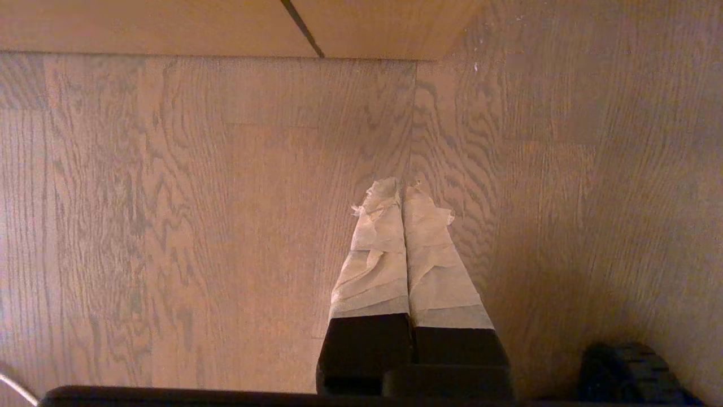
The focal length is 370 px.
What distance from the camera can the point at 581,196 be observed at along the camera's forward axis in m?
0.54

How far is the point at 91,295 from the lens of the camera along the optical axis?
59.7cm

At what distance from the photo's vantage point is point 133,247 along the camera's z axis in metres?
0.58

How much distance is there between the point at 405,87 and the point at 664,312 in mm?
528

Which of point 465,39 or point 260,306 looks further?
point 260,306

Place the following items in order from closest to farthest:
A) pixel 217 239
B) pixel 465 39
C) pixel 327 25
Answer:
pixel 327 25 → pixel 465 39 → pixel 217 239

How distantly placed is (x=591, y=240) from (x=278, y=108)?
502 mm

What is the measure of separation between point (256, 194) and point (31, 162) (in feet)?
1.15

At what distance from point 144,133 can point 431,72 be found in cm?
42.7

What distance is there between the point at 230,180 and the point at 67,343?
41.4 centimetres

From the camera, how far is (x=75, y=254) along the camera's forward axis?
1.916ft

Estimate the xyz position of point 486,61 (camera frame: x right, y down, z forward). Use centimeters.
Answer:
(17.2, -20.2, 50.6)

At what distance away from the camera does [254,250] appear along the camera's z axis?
1.865 ft

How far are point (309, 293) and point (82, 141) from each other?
1.347 ft

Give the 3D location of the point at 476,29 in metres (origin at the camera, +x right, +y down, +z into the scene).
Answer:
(0.156, -0.243, 0.499)

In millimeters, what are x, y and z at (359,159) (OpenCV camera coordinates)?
(-4, -69, 537)

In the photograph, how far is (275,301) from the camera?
0.58m

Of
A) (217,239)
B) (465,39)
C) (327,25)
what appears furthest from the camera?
(217,239)

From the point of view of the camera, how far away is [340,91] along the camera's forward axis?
520mm

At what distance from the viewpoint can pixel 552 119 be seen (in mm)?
517

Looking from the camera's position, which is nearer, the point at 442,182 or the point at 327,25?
the point at 327,25

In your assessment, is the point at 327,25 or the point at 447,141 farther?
the point at 447,141

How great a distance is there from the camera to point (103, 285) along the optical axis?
59.3 cm
